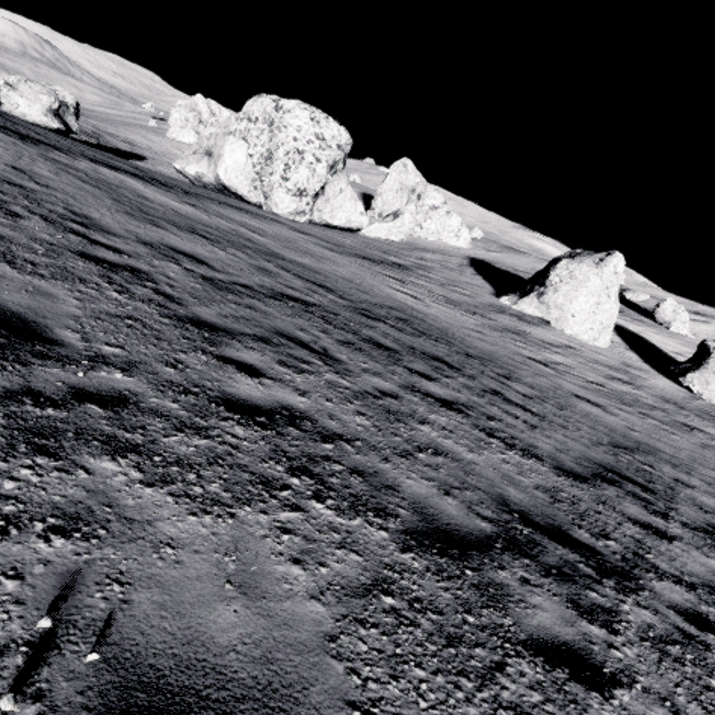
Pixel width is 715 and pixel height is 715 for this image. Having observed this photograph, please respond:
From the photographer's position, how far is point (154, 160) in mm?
49908

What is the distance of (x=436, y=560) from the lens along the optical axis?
153 inches

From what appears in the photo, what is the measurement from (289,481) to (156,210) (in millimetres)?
11817

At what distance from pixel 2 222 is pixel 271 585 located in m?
6.92

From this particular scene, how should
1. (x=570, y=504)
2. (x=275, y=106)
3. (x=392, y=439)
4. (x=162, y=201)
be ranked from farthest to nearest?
(x=275, y=106) > (x=162, y=201) > (x=570, y=504) > (x=392, y=439)

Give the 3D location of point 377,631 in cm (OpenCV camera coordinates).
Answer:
(12, 157, 297)

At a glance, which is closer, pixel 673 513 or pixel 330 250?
pixel 673 513

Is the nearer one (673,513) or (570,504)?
(570,504)

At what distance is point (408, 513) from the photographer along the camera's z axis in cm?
437

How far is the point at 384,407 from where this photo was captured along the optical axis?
260 inches

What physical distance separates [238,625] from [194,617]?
225 mm

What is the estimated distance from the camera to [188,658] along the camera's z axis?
7.62 feet

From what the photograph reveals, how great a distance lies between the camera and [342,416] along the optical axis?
5711 mm

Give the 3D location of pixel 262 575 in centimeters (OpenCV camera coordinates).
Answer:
(-56, 126, 297)

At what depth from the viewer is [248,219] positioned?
68.4ft

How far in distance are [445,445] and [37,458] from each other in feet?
14.8

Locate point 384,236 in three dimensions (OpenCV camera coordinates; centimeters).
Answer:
(234, -1048, 4055)

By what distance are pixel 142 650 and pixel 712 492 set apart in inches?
458

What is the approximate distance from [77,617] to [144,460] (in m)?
1.28

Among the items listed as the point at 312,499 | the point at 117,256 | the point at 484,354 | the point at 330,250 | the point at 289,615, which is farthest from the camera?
the point at 330,250

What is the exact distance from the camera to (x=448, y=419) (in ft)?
24.0

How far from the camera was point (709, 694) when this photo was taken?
3.87 meters

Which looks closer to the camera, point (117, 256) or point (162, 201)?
point (117, 256)
